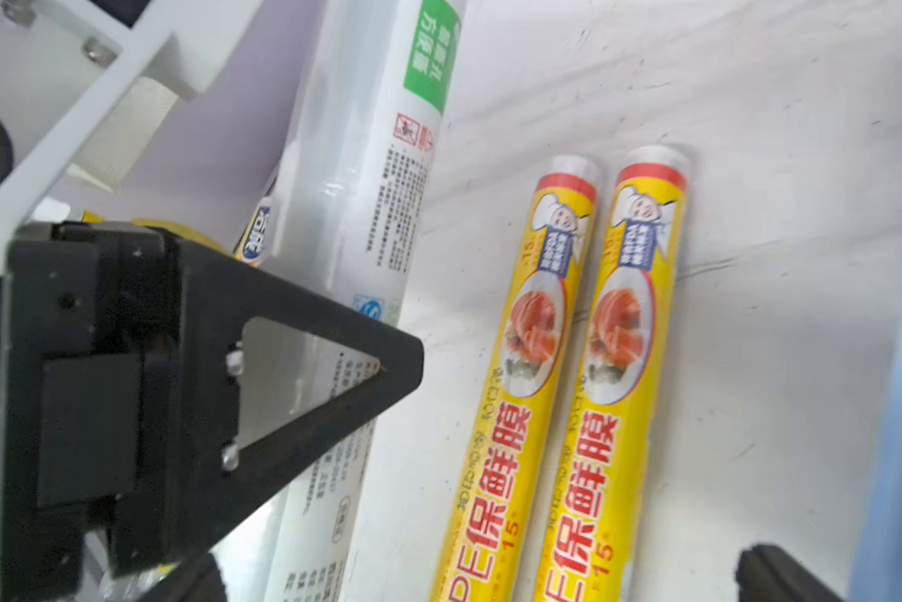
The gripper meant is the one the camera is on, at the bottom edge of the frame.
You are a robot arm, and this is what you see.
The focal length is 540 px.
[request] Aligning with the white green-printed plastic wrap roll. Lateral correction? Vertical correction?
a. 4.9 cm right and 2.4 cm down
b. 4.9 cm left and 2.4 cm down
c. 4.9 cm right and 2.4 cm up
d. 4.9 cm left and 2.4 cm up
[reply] d
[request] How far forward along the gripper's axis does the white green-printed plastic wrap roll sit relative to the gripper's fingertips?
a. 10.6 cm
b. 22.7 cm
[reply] a
